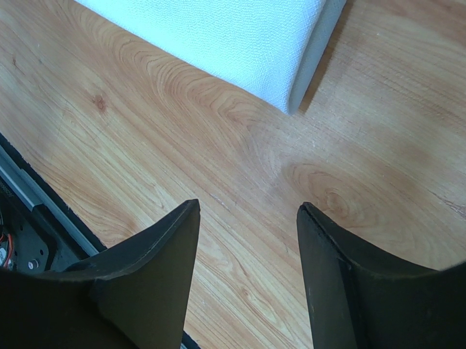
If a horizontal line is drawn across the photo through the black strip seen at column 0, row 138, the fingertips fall below it.
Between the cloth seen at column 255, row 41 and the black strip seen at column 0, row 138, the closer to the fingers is the cloth.
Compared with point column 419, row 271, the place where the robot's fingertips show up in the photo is higher.
